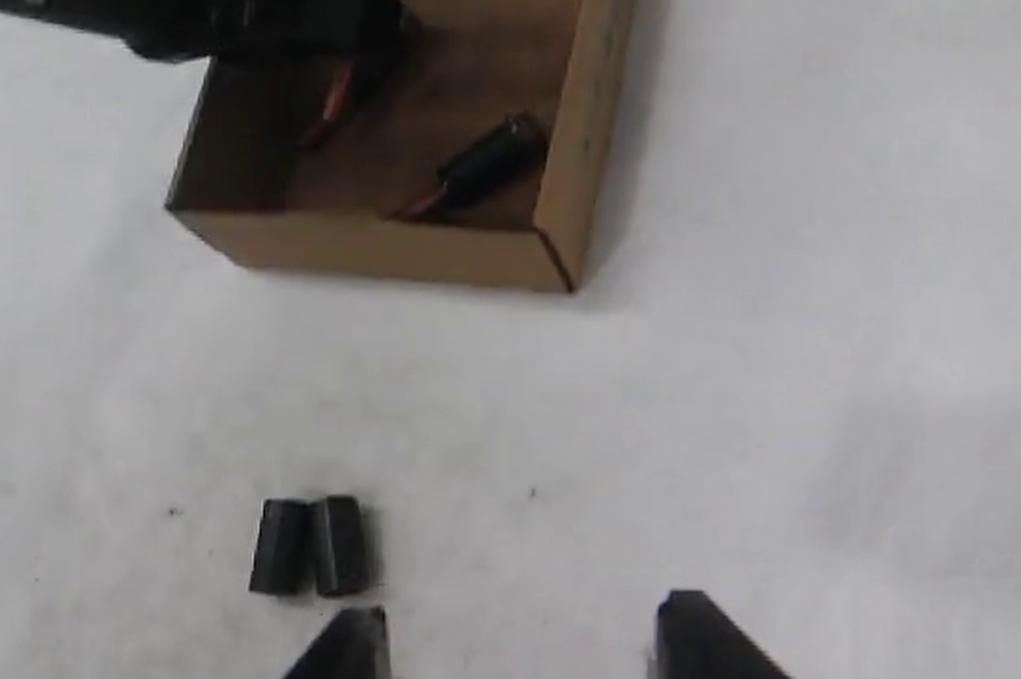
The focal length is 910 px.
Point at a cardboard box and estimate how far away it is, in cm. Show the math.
Pixel: (349, 189)
Edges: (196, 109), (608, 141)
Size in the image = √((608 − 196)² + (141 − 109)²) = 413 px
Physical size ≈ 15.9 cm
Distance from the camera = focal length × physical size ÷ size in the image = 910 × 15.9 ÷ 413 = 35.0 cm
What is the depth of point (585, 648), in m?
0.30
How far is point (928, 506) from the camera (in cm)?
28.6
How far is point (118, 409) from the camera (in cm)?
38.1
